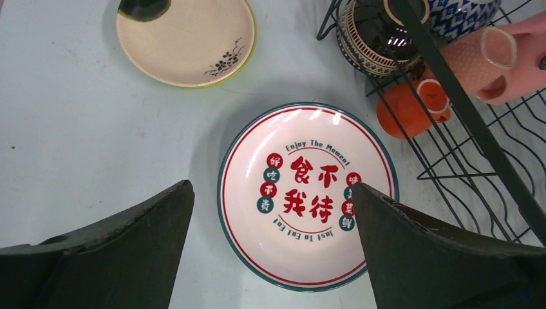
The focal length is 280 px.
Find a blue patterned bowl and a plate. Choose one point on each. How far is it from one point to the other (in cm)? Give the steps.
Blue patterned bowl: at (460, 16), depth ≈ 34.0 cm
Plate: at (306, 150), depth ≈ 31.9 cm
Offset across the image ≈ 25.6 cm
Depth offset = 34.0 - 31.9 = 2.1 cm
Distance = √(offset across the image² + depth offset²) = √(25.6² + 2.1²) = 25.7 cm
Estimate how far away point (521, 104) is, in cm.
37.9
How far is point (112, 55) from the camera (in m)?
0.317
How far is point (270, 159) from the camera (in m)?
0.310
